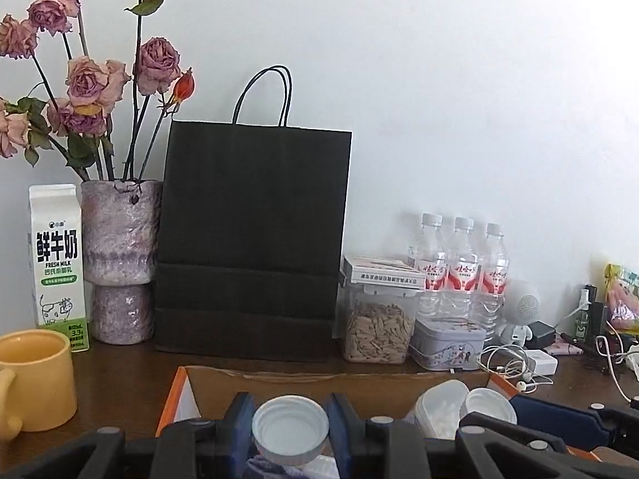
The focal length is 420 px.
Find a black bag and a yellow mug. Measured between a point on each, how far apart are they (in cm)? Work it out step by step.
Black bag: at (252, 216), depth ≈ 55.6 cm
Yellow mug: at (31, 395), depth ≈ 33.3 cm
Offset in the image plane ≈ 28.1 cm
Depth offset = 55.6 − 33.3 = 22.3 cm
Distance = √(offset in the image plane² + depth offset²) = √(28.1² + 22.3²) = 35.9 cm
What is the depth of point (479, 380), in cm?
41.5
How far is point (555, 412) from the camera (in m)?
0.160
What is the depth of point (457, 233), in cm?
66.5
